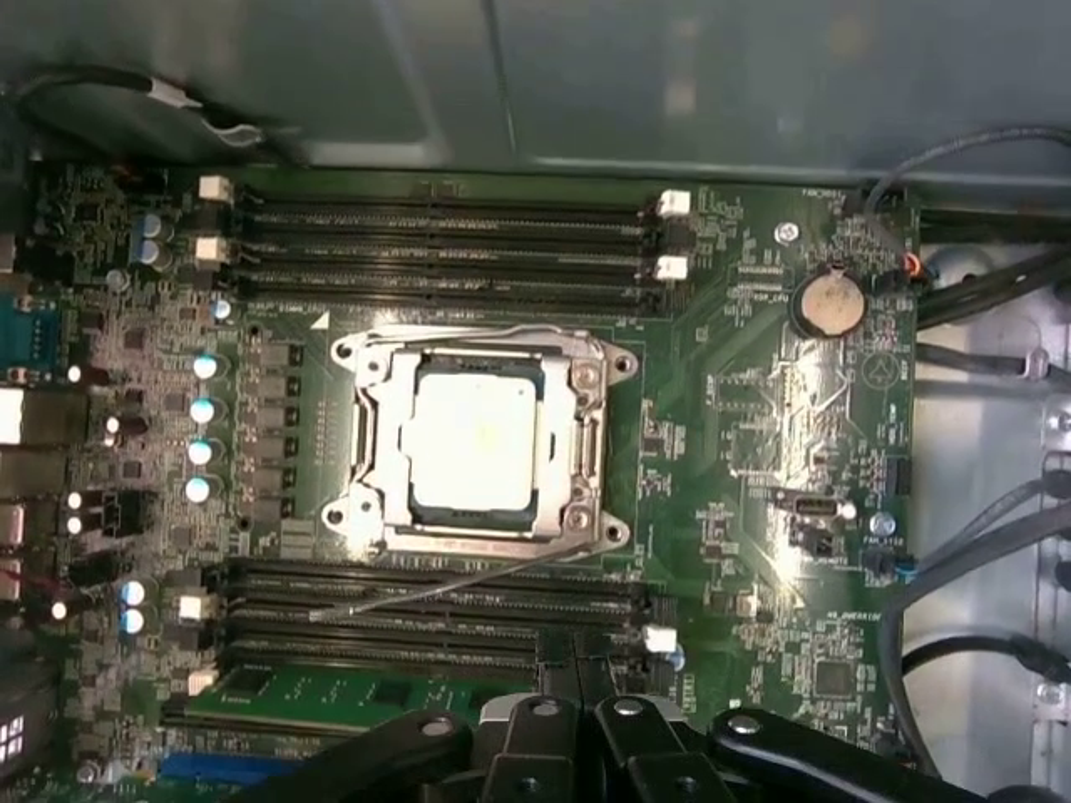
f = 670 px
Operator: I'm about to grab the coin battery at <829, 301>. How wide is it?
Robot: around 24 millimetres
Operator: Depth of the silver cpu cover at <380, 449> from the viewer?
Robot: around 218 millimetres
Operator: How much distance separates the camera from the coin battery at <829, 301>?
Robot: around 213 millimetres
